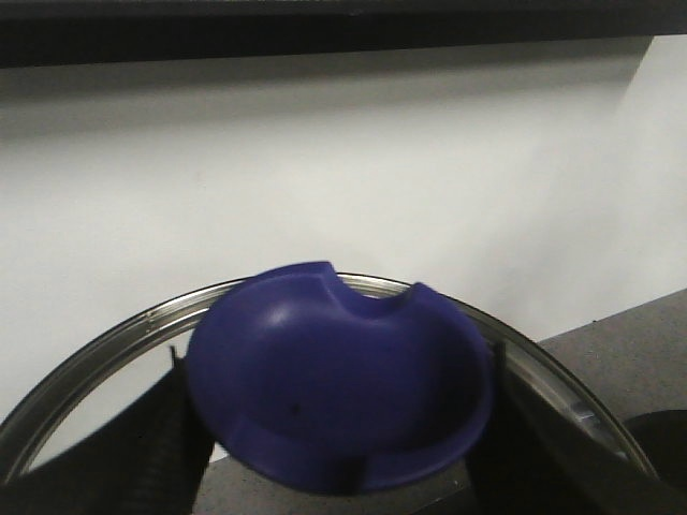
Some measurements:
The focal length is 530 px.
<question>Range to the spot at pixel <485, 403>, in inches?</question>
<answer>The camera is 3.9 inches from the spot at pixel <485, 403>.</answer>
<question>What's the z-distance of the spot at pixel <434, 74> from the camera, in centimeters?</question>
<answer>Approximately 33.8 centimeters.</answer>
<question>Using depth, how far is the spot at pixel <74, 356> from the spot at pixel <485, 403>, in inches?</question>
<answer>Close to 4.8 inches.</answer>
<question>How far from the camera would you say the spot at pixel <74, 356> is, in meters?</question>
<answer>0.160 meters.</answer>
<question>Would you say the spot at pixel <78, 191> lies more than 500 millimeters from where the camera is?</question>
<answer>Nope.</answer>
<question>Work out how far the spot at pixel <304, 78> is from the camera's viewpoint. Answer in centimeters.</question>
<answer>Approximately 30.0 centimeters.</answer>
